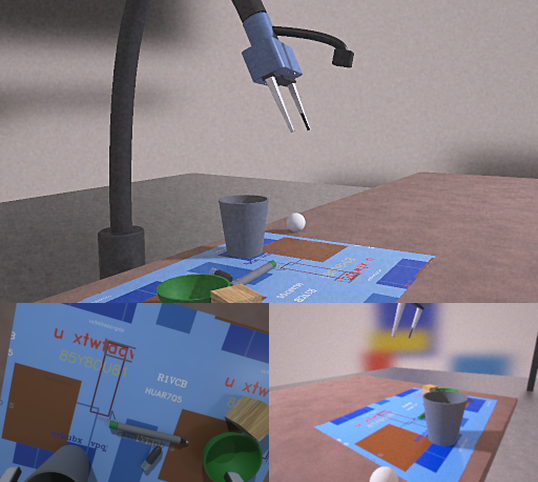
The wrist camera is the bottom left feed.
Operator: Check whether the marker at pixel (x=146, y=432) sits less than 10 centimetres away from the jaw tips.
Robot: no
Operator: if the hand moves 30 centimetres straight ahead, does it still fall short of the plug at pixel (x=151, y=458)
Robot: no
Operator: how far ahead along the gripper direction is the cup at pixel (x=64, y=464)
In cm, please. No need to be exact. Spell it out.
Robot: ten centimetres
